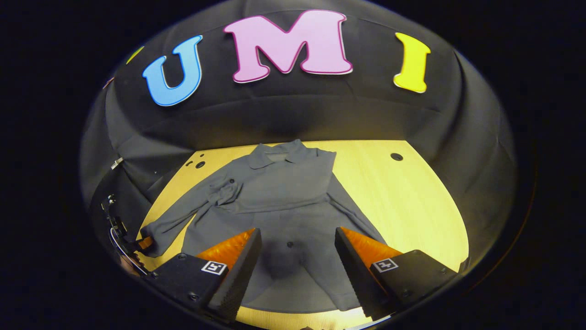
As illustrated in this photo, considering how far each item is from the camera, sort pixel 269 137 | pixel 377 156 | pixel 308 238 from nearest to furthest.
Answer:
1. pixel 308 238
2. pixel 377 156
3. pixel 269 137

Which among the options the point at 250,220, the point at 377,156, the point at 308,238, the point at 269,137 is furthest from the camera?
the point at 269,137

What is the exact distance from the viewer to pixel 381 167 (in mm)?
445

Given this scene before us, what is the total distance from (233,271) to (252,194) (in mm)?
340

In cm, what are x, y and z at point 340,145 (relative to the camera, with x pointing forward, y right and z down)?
(58.6, 19.5, -11.1)

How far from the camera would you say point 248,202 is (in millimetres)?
374

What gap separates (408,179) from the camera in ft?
1.241

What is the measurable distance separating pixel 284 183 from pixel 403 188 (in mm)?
366

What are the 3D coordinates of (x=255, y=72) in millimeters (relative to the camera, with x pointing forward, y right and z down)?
(335, -112, -323)

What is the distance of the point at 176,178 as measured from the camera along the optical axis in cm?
51.9

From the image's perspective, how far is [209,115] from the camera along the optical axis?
0.467m

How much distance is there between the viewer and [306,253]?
0.815 feet

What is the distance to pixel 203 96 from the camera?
38.5cm

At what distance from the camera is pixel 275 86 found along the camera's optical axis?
0.390 metres

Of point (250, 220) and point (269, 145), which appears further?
point (269, 145)

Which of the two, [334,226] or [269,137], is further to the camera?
[269,137]

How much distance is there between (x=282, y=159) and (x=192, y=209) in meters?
0.367

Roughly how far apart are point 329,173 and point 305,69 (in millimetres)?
359

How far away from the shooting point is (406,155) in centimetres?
48.1

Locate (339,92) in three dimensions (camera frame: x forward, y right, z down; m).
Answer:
(0.406, 0.148, -0.282)

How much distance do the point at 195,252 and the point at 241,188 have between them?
0.835 feet

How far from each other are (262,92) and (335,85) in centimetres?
23.7

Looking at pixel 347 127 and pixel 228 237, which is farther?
pixel 347 127
